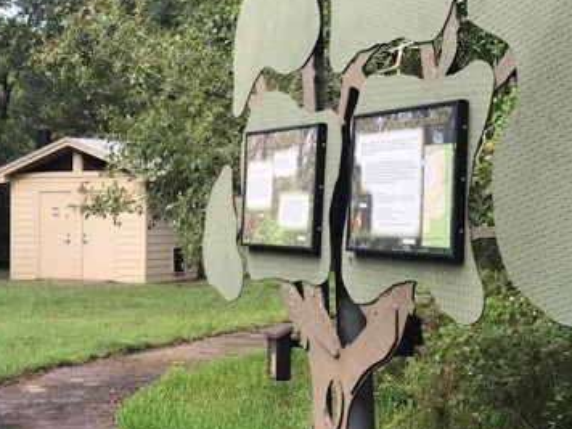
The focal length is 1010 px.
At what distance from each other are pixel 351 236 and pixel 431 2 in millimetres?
992

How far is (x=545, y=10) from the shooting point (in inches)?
135

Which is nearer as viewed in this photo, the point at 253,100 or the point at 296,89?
the point at 253,100

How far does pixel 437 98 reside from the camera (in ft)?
12.2

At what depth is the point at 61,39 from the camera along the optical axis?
10.9 m

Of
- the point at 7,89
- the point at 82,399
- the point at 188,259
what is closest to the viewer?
the point at 82,399

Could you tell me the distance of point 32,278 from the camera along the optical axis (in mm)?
24178

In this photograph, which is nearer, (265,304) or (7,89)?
(265,304)

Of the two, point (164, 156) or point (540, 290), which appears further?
point (164, 156)

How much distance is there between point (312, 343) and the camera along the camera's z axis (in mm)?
4748

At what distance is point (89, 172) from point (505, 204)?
20786mm

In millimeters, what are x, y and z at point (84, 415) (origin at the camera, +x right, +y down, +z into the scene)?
(-1676, 1670, 8395)

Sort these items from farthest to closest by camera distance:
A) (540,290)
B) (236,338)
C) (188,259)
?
(236,338) > (188,259) > (540,290)

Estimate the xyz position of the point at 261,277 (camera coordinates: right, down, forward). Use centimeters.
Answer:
(-12, 31, 502)

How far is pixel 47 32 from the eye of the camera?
2763 centimetres

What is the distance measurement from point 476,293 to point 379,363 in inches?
31.2

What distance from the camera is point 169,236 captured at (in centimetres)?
2341

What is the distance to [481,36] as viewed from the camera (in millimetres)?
6420

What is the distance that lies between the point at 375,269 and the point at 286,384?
5275 millimetres

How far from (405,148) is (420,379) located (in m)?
2.73

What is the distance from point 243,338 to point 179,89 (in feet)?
17.0

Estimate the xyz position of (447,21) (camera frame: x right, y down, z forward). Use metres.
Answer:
(0.62, -0.74, 3.87)

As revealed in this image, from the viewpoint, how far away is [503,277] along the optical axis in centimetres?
593
